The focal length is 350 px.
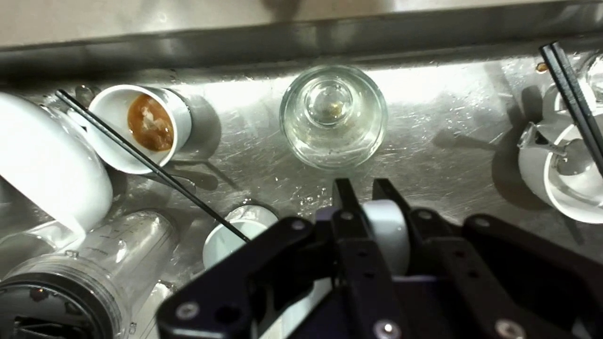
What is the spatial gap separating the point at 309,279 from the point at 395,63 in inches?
12.27

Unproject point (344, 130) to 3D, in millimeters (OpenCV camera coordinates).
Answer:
(46, -45, 385)

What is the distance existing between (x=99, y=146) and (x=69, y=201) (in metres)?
0.060

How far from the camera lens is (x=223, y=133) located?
40.7 centimetres

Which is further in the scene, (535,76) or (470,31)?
(535,76)

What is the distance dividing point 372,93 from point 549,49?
15.6 centimetres

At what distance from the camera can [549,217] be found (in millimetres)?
416

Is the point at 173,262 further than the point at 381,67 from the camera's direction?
Yes

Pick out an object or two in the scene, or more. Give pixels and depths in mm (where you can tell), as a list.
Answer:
- round glass [333,117]
- chopstick [150,165]: 339 mm

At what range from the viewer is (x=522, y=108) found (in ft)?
1.273

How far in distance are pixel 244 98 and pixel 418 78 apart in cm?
19.5

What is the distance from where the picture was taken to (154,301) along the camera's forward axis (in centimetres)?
42.3

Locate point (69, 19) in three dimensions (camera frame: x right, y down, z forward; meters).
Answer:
(-0.136, -0.088, 0.202)

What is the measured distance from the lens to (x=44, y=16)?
20.2 cm

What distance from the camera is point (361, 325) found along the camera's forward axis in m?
0.071

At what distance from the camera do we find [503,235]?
0.113 metres

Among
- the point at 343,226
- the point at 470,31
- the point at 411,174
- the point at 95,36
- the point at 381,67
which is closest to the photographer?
the point at 343,226

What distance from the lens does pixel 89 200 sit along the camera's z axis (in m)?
0.326
